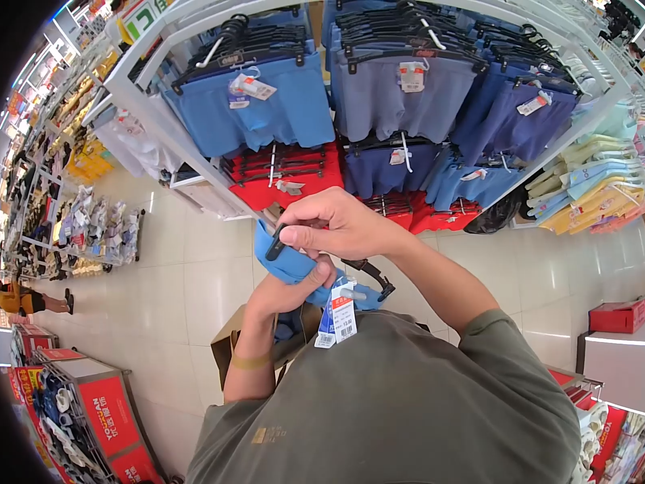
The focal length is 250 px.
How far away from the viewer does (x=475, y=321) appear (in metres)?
0.285

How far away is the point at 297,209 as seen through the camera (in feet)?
0.827

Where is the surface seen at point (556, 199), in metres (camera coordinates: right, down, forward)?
(1.044, -0.207, 0.729)

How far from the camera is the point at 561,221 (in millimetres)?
799

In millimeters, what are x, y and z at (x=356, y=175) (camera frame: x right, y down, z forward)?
(119, -240, 864)

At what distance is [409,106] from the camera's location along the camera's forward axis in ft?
1.663

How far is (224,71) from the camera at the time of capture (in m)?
0.395

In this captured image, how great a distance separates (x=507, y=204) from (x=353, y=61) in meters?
1.273

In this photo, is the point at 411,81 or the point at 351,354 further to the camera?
the point at 411,81

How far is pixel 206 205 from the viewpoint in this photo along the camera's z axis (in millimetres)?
991

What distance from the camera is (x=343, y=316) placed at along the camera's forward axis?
0.365m

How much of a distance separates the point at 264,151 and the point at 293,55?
346 mm

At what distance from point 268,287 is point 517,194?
1.385m

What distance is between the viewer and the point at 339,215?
9.60 inches

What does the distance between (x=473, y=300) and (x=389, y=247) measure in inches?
5.61

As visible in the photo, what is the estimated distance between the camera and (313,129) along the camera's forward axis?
1.824 ft

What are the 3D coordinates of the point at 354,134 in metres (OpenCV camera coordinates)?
(0.077, -0.277, 0.591)

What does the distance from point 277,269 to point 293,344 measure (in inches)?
16.79

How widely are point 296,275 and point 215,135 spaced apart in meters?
0.478
